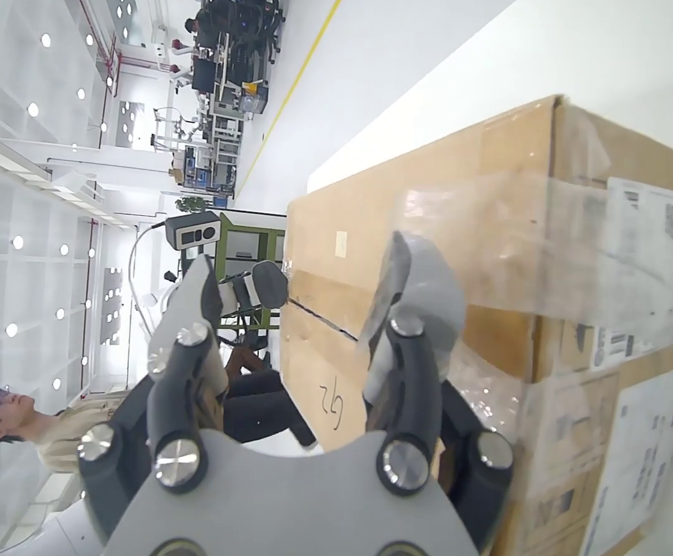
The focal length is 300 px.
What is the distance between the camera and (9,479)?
3508mm

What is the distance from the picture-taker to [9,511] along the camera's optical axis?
3490 millimetres

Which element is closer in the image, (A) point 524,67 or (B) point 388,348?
(B) point 388,348

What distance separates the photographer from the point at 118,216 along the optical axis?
576.2cm

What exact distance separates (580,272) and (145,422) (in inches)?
5.45

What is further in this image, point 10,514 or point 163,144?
point 163,144

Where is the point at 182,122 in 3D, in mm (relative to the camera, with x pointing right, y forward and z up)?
(-3104, 5436, 3113)

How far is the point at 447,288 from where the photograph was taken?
97 millimetres

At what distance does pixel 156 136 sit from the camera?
5488 mm

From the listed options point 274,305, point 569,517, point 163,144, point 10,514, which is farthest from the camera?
point 163,144

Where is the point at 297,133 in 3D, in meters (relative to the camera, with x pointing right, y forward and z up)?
(-0.424, 3.011, 1.513)

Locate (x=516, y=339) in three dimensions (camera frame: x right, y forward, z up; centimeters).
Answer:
(6.1, 10.8, -2.1)

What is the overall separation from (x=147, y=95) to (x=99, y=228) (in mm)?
3041

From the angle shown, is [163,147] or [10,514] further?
[163,147]

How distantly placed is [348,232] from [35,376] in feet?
22.209

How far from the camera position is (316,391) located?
295mm

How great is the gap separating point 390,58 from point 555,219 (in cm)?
203.1

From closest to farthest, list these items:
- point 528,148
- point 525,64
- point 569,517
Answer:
1. point 528,148
2. point 569,517
3. point 525,64

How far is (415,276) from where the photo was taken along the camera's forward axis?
98 mm

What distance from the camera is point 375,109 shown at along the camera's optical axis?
70.77 inches

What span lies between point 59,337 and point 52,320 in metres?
0.396

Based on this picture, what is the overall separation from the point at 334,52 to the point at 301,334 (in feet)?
9.042

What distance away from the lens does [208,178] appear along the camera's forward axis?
5.764 meters
